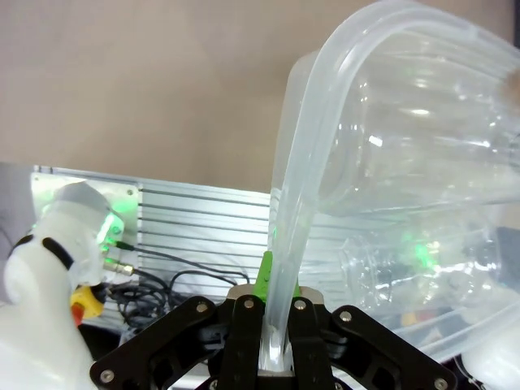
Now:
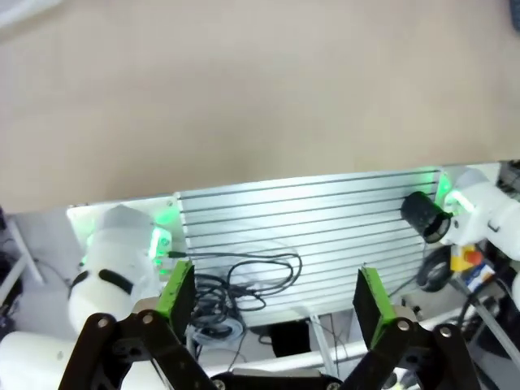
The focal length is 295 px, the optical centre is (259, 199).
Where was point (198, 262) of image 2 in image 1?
[145, 259]
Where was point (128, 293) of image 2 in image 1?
[67, 269]
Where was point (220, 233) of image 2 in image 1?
[173, 236]
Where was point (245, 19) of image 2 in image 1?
[248, 24]
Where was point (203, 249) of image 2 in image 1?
[153, 247]
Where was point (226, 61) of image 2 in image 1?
[219, 59]
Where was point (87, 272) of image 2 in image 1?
[32, 236]
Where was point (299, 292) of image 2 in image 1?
hidden
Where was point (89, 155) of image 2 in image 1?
[65, 119]
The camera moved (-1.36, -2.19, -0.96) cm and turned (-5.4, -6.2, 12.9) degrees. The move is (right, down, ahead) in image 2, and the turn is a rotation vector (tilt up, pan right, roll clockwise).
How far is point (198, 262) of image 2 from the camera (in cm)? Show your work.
Same point in image 1: (145, 259)
Lens distortion: too large to triangulate
Depth ≈ 61.7 cm
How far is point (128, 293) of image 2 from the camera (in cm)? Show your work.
Same point in image 1: (67, 269)
Lens distortion: too large to triangulate
Depth ≈ 39.7 cm
